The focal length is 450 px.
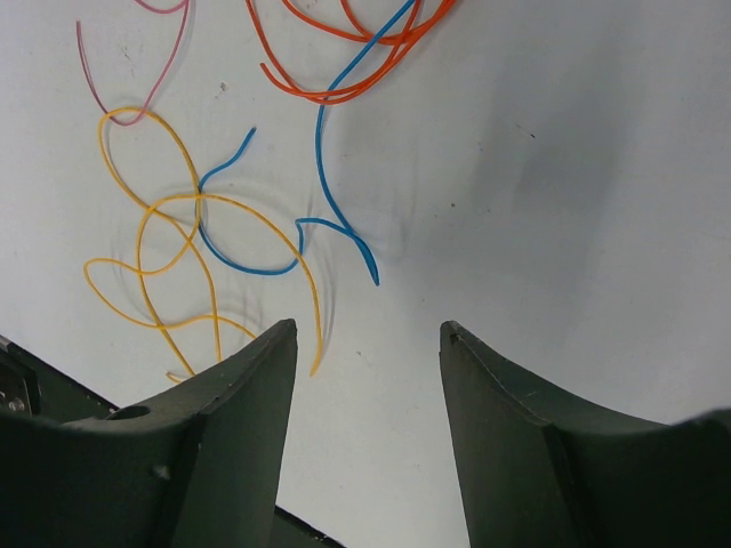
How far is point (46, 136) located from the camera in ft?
0.952

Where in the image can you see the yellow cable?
[139,112]

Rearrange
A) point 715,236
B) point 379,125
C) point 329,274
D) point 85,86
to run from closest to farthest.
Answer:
point 715,236
point 379,125
point 329,274
point 85,86

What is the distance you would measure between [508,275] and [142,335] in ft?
0.820

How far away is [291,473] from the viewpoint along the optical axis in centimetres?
27.3

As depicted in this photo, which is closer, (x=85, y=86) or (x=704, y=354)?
(x=704, y=354)

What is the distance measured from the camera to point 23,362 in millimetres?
399

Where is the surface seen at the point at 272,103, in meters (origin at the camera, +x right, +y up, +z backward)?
(-0.045, 0.079, -0.203)

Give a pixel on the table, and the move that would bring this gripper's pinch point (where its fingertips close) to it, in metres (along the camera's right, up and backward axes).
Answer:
(594, 171), offset (0.078, 0.053, -0.002)

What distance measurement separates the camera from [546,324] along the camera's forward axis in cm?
17.4

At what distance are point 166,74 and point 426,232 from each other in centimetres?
16.0

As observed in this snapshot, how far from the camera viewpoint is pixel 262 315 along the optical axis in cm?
24.5

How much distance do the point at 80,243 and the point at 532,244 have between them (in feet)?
0.976

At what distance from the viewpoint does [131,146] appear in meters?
0.255

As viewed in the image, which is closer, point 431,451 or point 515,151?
point 515,151

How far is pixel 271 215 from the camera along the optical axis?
0.222 meters

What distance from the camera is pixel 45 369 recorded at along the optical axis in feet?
1.262

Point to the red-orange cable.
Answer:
[328, 99]

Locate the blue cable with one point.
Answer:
[319,158]

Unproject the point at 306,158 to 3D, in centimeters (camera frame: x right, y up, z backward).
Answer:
(-2.9, 5.4, -20.3)

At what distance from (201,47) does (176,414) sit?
0.199 m
